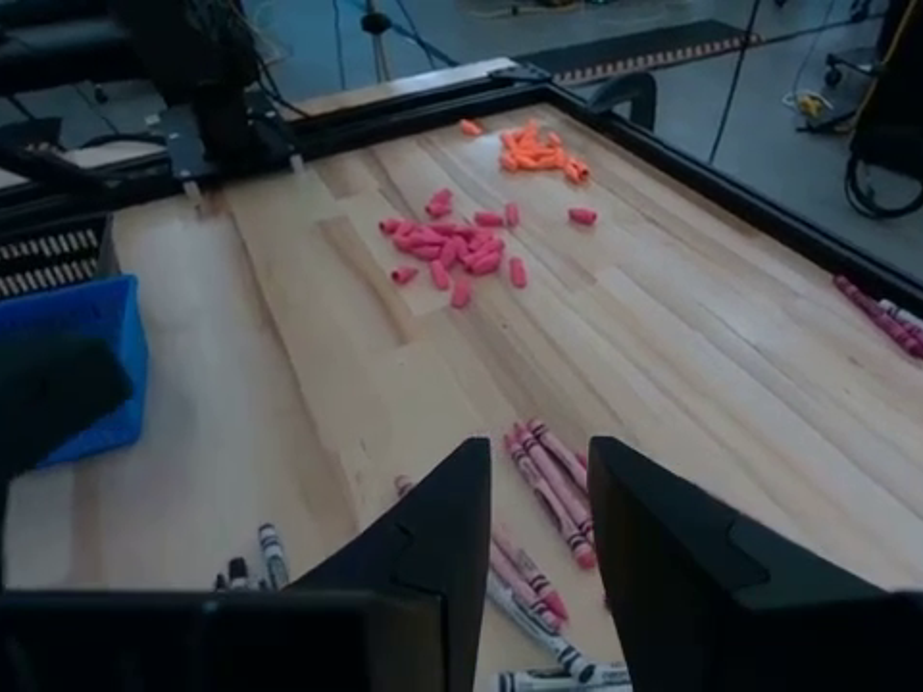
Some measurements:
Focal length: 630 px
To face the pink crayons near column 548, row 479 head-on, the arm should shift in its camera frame down.
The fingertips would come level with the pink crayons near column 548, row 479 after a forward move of 193mm.
